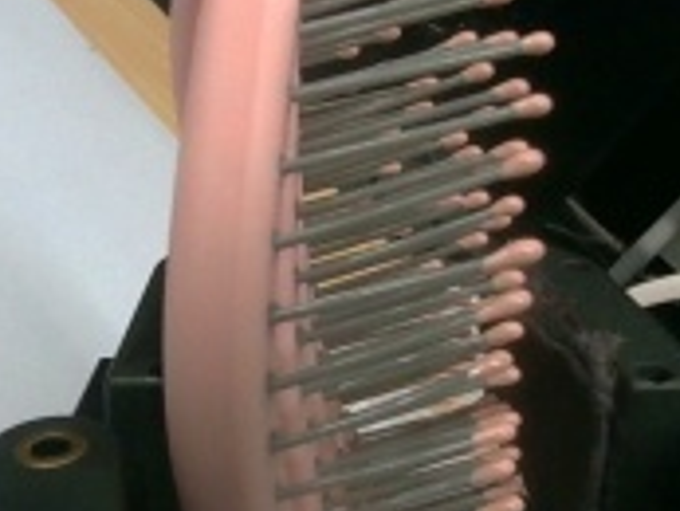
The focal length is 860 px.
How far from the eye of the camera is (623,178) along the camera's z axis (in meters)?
1.73

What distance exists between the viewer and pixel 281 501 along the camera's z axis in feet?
0.24

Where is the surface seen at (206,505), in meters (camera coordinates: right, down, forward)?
(-0.011, 0.021, 0.071)

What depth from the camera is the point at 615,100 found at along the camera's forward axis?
5.588 ft

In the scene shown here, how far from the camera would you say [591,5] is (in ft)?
5.62

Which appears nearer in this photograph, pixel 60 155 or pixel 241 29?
pixel 241 29

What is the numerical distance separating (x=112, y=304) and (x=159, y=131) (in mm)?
110

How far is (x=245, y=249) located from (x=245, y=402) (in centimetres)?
1.2

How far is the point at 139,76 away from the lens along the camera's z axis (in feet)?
1.40

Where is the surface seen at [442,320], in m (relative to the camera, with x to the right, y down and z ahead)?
(0.009, 0.006, 0.080)

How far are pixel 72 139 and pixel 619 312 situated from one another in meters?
0.28

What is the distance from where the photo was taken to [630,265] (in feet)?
5.31

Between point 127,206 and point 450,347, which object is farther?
point 127,206

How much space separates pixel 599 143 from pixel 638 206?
146 millimetres

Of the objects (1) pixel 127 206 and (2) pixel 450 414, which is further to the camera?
(1) pixel 127 206

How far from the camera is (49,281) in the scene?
0.900ft

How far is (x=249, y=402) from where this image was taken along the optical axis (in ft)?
0.22
